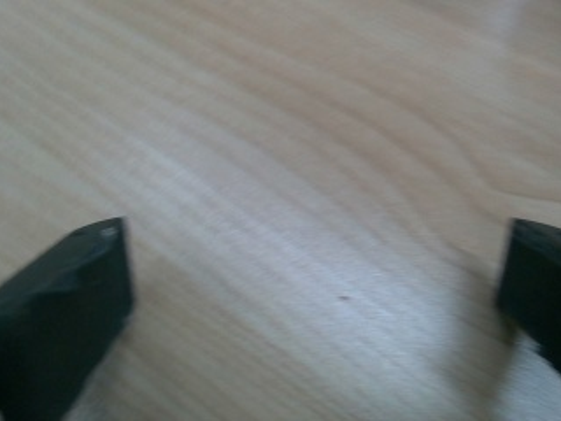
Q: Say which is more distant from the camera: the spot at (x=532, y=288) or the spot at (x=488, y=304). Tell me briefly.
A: the spot at (x=488, y=304)
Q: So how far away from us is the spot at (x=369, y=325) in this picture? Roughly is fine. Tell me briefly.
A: The camera is 10 cm from the spot at (x=369, y=325).
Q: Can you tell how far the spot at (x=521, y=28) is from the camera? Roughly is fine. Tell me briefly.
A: Looks like 14 cm.
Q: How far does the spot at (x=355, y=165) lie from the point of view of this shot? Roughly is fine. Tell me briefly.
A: I'd say 12 cm.
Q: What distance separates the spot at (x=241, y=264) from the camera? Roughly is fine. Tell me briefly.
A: Approximately 10 cm.
